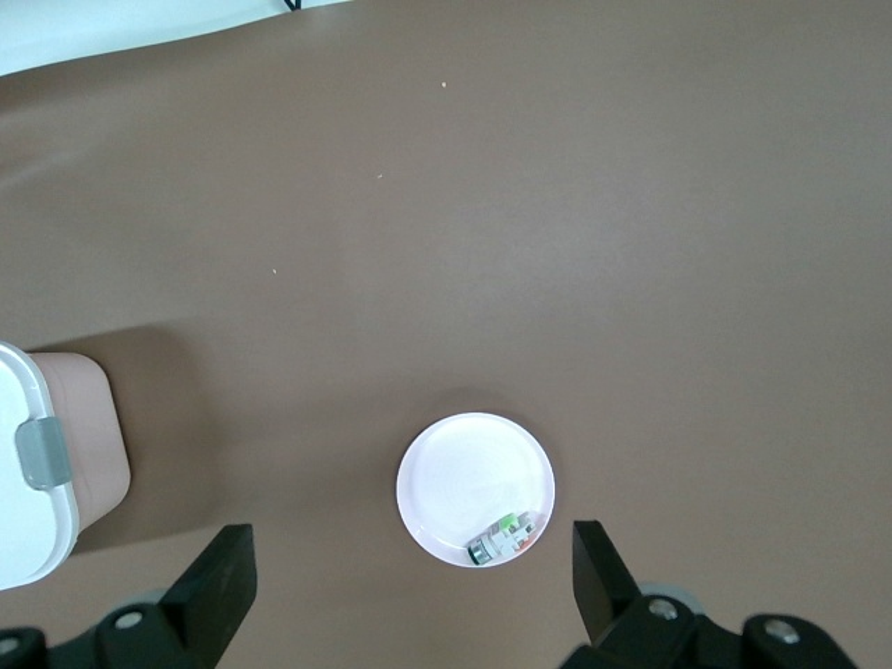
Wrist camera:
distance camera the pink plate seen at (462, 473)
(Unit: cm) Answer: Looks like 63.7 centimetres.
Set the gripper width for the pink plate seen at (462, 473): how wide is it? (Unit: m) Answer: 0.184 metres, roughly.
